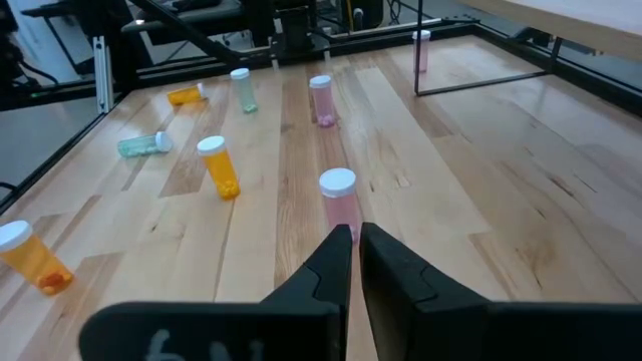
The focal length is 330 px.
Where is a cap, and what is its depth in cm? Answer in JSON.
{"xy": [211, 145], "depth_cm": 30.0}
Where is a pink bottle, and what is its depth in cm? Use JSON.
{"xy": [337, 181], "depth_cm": 23.2}
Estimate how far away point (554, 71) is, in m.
0.471
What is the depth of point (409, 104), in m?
0.450
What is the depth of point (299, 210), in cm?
30.6
